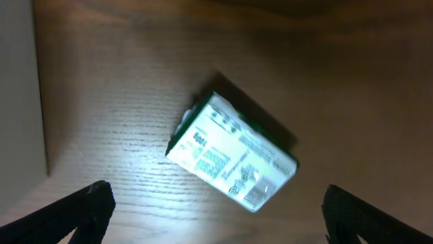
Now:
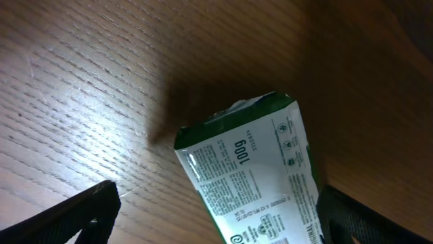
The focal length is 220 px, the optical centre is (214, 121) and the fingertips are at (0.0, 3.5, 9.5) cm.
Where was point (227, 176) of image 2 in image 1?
[201, 157]
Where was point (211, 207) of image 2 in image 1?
[204, 178]
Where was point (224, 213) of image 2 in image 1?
[214, 179]
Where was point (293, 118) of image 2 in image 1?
[218, 105]
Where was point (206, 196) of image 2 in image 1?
[198, 174]
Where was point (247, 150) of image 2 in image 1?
[202, 137]
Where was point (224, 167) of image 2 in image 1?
[196, 153]
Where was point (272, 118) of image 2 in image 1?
[204, 113]
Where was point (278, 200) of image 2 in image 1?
[242, 156]
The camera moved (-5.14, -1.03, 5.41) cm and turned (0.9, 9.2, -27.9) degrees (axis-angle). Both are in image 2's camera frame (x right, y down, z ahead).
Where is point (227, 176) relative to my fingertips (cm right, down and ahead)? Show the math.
In image 1: (201, 157)
Lens distortion: small
Corrected for the turn = (201, 157) rotated by (-0.9, -9.2, 27.9) degrees = (149, 142)
Disparity in x = 149 - 227 = -78 px
Pixels from centre = 149 - 214 = -65 px
Depth = (focal length * move right - pixels from centre * move ahead) / disparity = (220 * (-5.14) - (-65) * 5.41) / (-78) = (-1130.8 - (-351.65)) / (-78) = -779.15 / (-78) = 10.0 cm
Right of the camera = (x - centre x) * depth / focal length = (227 - 214) * 10.0 / 220 = 0.6 cm
Down from the camera = (y - centre y) * depth / focal length = (176 - 121) * 10.0 / 220 = 2.5 cm
From the fingertips = (right, down, depth) - fingertips = (0.6, 2.5, 10.0) - (0.0, 3.5, 9.5) = (0.6, -1.0, 0.5) cm
Would closing now pinch that exact spot? maybe
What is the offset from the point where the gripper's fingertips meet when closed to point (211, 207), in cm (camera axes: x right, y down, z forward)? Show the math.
In image 1: (204, 178)
Lens distortion: small
Corrected for the turn = (204, 178) rotated by (-0.9, -9.2, 27.9) degrees = (142, 163)
Disparity in x = 142 - 211 = -69 px
Pixels from centre = 142 - 214 = -72 px
Depth = (focal length * move right - pixels from centre * move ahead) / disparity = (220 * (-5.14) - (-72) * 5.41) / (-69) = (-1130.8 - (-389.52)) / (-69) = -741.28 / (-69) = 10.7 cm
Right of the camera = (x - centre x) * depth / focal length = (211 - 214) * 10.7 / 220 = -0.1 cm
Down from the camera = (y - centre y) * depth / focal length = (207 - 121) * 10.7 / 220 = 4.2 cm
From the fingertips = (right, down, depth) - fingertips = (-0.1, 4.2, 10.7) - (0.0, 3.5, 9.5) = (-0.1, 0.7, 1.2) cm
Would closing now pinch that exact spot? maybe
